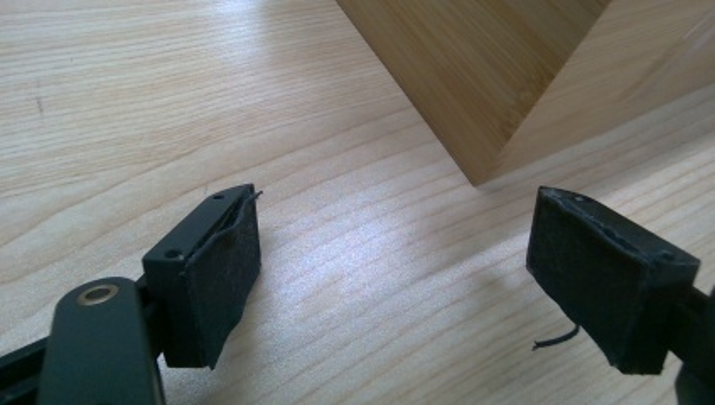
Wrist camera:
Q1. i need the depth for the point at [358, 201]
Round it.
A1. 12 centimetres

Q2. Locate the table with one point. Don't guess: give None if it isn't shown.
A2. [127, 102]

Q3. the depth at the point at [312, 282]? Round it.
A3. 10 centimetres

